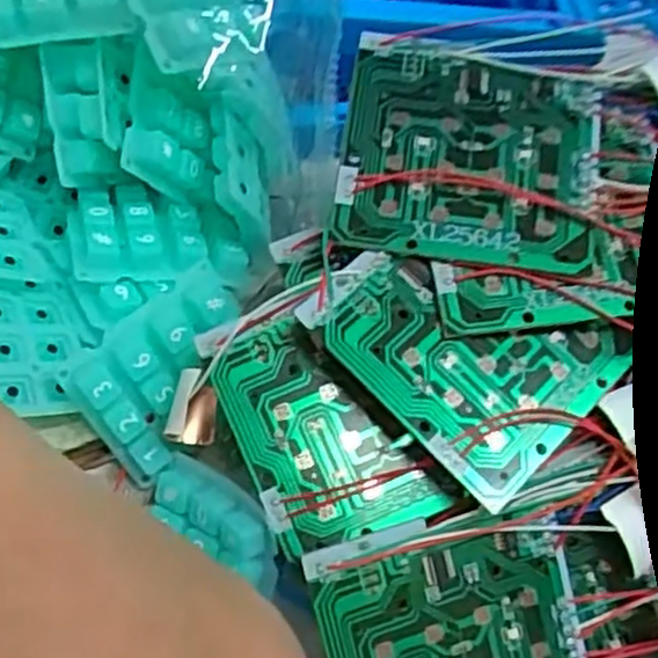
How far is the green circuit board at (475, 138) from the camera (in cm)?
24.0
